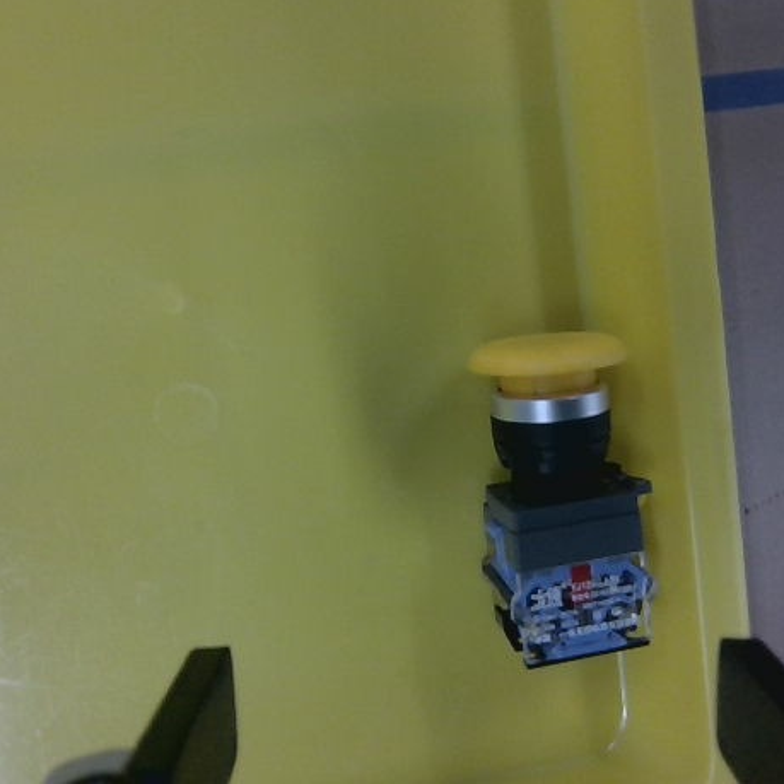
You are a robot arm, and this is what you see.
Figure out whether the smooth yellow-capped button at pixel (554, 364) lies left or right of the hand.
Right, that's it.
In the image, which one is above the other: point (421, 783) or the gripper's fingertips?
The gripper's fingertips appear above point (421, 783) in the image.
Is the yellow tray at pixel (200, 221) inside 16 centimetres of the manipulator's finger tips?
Yep.
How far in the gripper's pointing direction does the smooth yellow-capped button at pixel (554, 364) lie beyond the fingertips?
That'd be 0.031 metres.
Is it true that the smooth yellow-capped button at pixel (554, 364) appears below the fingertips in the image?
Nope.
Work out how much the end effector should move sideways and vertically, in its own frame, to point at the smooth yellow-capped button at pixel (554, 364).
Move the gripper 0.021 metres to the right and 0.057 metres up.
